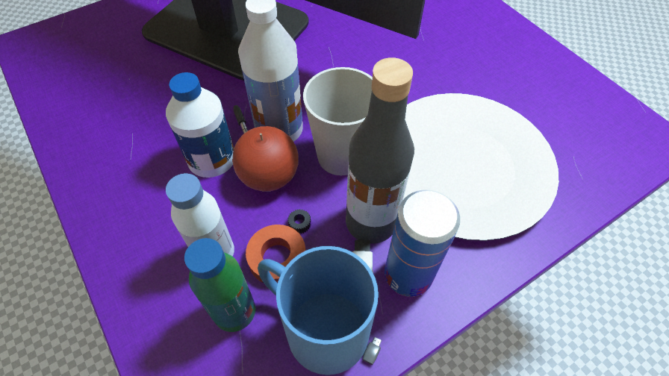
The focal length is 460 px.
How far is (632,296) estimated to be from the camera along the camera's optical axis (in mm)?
1121

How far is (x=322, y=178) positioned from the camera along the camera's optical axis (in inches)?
22.60

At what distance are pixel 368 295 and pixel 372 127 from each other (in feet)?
0.491

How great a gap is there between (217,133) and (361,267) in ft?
0.779

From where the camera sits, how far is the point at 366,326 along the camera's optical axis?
365mm

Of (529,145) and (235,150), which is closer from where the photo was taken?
(235,150)

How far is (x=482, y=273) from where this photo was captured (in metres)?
0.507

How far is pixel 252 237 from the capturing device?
0.508 m

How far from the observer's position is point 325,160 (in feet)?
1.823

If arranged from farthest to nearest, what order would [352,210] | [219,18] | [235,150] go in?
[219,18]
[235,150]
[352,210]

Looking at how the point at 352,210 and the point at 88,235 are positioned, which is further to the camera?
the point at 88,235

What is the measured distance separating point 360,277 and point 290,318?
97 mm

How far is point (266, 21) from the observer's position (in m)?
0.462

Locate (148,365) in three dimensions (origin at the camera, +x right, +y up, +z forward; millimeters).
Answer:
(-182, -173, 454)

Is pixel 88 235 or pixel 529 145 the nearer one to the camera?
pixel 88 235

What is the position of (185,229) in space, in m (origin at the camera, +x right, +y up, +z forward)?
(-0.139, -0.039, 0.431)

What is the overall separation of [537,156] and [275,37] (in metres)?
0.350

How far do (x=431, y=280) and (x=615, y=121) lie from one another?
374mm

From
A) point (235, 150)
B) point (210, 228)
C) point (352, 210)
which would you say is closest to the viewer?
point (210, 228)

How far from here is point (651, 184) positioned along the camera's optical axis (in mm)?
571

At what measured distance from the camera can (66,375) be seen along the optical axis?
3.342 ft

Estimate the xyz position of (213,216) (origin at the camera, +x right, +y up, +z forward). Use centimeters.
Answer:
(-11.4, -2.7, 43.9)

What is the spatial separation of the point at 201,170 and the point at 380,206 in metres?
0.235
